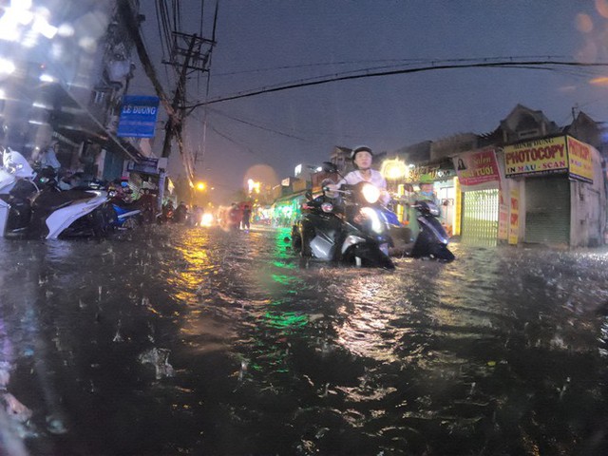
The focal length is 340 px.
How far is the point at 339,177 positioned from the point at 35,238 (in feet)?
19.2

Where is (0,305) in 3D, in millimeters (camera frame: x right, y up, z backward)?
(-2153, -549, -2426)

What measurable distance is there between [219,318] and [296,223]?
5207 millimetres

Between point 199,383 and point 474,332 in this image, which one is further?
point 474,332

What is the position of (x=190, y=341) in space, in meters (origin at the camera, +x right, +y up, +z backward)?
(-0.67, -0.67, -2.01)

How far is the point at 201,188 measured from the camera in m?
41.1

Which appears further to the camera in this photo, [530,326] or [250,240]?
[250,240]

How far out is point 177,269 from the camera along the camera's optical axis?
14.7 feet

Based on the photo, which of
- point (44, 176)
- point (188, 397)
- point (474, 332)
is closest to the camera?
point (188, 397)

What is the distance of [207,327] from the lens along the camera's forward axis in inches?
89.4

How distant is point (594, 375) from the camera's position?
1.83 metres

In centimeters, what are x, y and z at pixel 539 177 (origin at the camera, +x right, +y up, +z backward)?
(1116, 241, -1623)

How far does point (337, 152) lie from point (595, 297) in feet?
105

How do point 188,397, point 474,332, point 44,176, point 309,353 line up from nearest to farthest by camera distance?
point 188,397 < point 309,353 < point 474,332 < point 44,176

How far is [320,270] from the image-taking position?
190 inches

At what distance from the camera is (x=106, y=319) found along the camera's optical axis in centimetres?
230

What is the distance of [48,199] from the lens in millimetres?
6500

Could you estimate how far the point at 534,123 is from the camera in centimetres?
2362

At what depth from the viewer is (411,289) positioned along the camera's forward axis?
3.77m

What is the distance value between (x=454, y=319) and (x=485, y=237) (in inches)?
633

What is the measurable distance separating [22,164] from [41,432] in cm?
666

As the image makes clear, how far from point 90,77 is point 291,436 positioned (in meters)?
19.2

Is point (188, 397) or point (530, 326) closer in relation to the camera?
point (188, 397)
